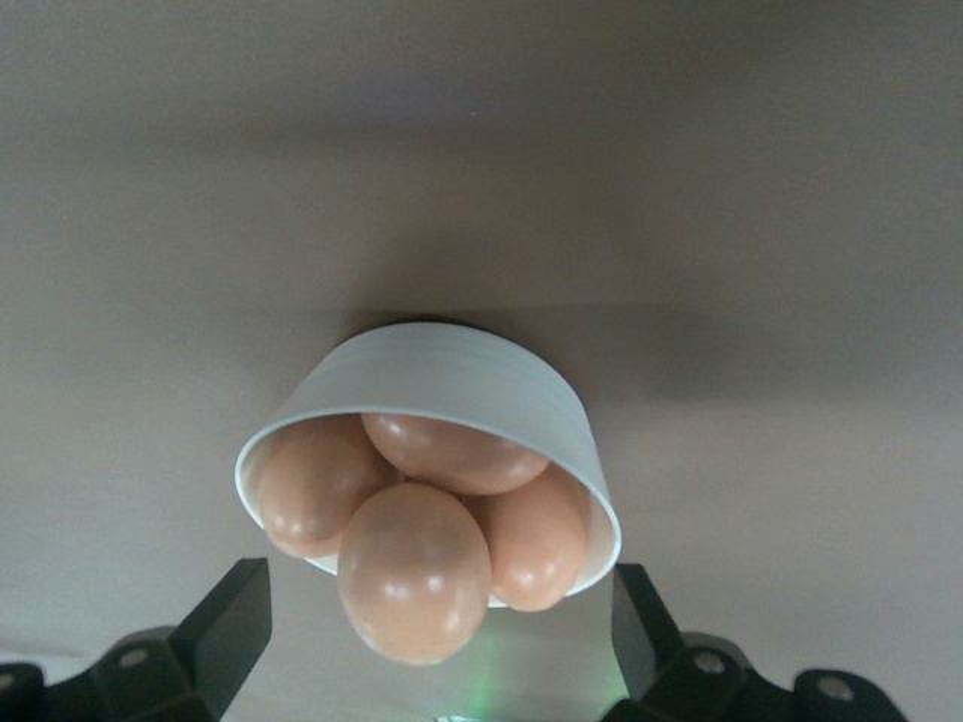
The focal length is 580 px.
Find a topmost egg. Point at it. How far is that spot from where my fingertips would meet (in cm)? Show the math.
Where the fingertips would meet: pixel (446, 575), depth ≈ 16.4 cm
Topmost egg: pixel (414, 572), depth ≈ 15.2 cm
Forward = object depth - fingertip depth = 15.2 - 16.4 = -1.2 cm
Right of the fingertips ≈ -0.8 cm
Down from the fingertips ≈ -0.5 cm
Total distance = √(forward² + right² + down²) = √((-1.2)² + (-0.8)² + (-0.5)²) = 1.5 cm
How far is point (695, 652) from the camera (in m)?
0.107
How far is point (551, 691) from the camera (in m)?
0.451
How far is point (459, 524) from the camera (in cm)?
16.0
